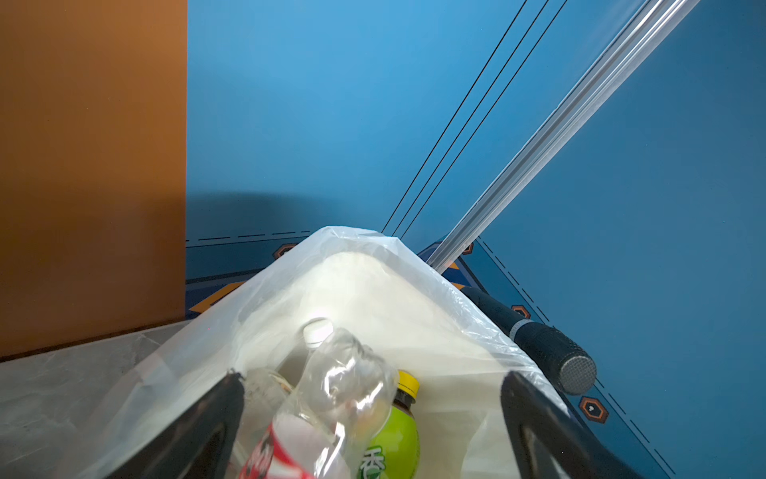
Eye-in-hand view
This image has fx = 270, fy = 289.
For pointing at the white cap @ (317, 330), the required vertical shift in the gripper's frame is down.
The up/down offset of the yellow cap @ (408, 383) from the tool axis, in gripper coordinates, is 170 mm down.
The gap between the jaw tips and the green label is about 190 mm.
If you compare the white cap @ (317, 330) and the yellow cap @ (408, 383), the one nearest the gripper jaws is the white cap.
